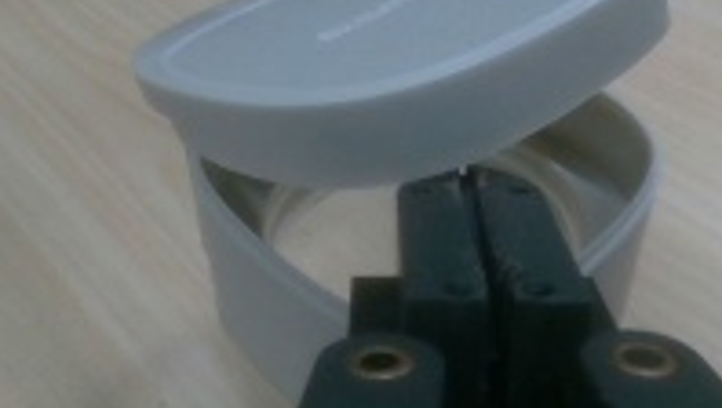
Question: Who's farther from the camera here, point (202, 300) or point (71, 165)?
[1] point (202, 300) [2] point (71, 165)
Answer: 2

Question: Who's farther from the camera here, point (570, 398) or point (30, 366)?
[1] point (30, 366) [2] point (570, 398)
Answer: 1

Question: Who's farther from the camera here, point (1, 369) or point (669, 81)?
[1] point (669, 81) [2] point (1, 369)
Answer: 1

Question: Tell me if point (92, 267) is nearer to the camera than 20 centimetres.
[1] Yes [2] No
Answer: 2

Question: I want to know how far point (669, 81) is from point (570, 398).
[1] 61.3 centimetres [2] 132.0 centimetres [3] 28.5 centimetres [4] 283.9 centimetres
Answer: 3

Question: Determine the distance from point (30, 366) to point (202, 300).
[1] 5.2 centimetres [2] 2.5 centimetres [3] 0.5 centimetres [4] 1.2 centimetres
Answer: 1

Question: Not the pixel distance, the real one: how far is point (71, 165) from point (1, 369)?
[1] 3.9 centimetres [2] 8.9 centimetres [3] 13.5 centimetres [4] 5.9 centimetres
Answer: 2

